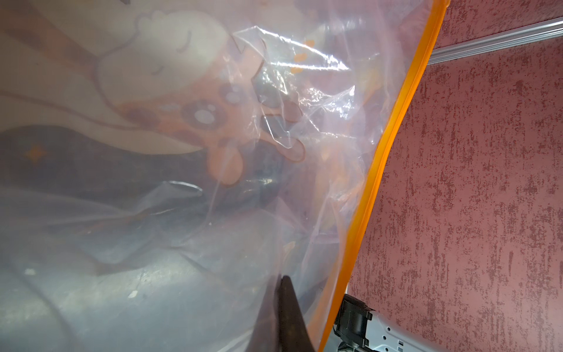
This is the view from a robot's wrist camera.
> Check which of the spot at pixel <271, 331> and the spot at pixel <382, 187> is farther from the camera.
The spot at pixel <382, 187>
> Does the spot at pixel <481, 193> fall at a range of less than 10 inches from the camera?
No
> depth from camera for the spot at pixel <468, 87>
Approximately 26 inches
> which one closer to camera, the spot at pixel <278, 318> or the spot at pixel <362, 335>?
The spot at pixel <278, 318>
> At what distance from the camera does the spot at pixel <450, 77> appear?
Approximately 27 inches
